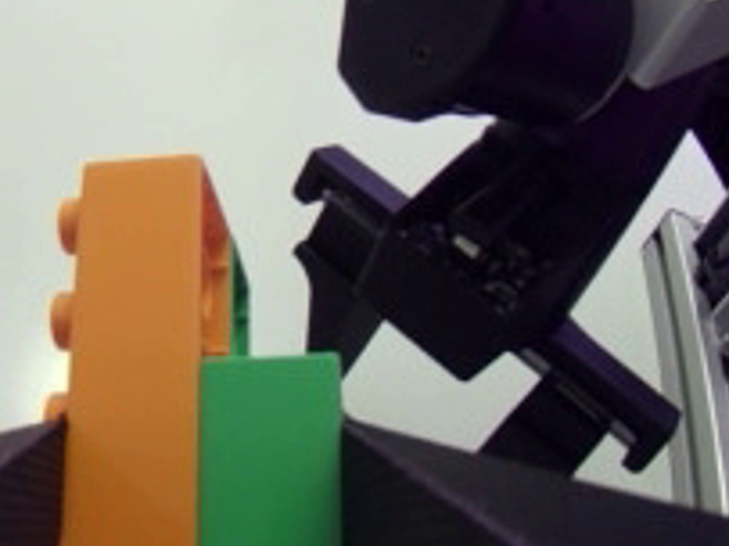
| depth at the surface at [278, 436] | 10cm. |
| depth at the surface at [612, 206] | 23cm. |
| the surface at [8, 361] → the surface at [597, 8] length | 27cm. |
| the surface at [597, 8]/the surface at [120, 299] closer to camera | The surface at [120, 299]. |
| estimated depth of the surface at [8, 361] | 33cm. |
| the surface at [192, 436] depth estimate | 10cm. |
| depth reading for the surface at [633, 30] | 19cm. |
